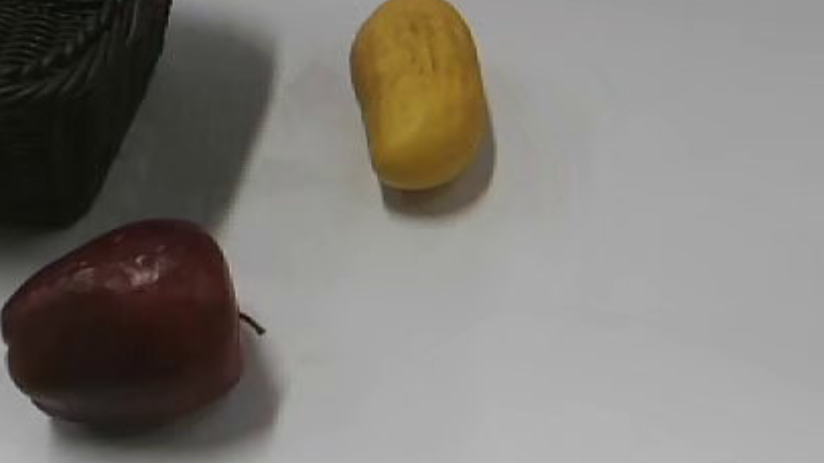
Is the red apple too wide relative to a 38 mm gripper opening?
Yep.
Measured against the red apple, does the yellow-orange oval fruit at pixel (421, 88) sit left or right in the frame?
Right.
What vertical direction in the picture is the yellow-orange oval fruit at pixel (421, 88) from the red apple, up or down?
Up.
